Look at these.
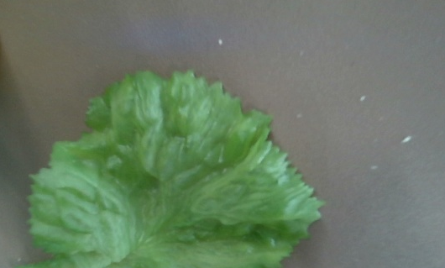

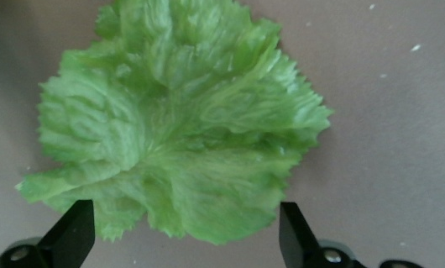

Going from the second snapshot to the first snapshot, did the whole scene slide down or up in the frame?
down
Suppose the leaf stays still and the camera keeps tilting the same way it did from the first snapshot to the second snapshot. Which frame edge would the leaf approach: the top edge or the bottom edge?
the top edge
